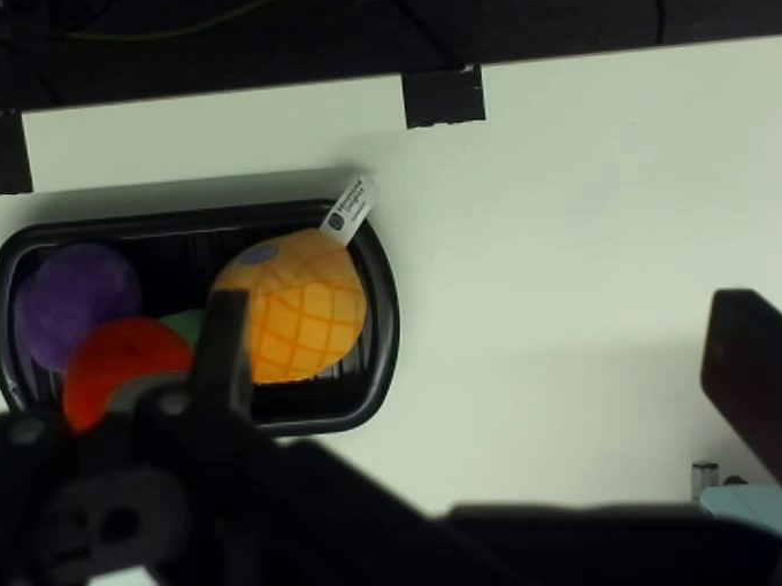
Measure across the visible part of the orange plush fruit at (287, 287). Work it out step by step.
True size: about 8.1 cm
Edges: (265, 241), (327, 368)
Size in pixels = sqrt((327 - 265)^2 + (368 - 241)^2) = 141 px
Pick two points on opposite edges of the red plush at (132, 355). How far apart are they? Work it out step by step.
True size: about 7.1 cm
Edges: (62, 395), (176, 330)
Size in pixels = sqrt((176 - 62)^2 + (395 - 330)^2) = 131 px
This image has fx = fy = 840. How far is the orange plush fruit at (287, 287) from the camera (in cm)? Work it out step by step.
Depth = focal length * true size / size in pixels = 840 * 8.1 / 141 = 48.3 cm
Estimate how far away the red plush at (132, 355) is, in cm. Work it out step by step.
Depth = focal length * true size / size in pixels = 840 * 7.1 / 131 = 45.5 cm
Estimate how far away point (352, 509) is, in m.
0.09
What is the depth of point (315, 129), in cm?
53.2
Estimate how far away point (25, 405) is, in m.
0.54
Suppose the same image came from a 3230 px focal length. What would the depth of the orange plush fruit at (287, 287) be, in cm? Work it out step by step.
Depth = focal length * true size / size in pixels = 3230 * 8.1 / 141 = 185.6 cm
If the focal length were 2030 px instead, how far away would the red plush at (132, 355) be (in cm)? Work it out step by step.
Depth = focal length * true size / size in pixels = 2030 * 7.1 / 131 = 110.0 cm
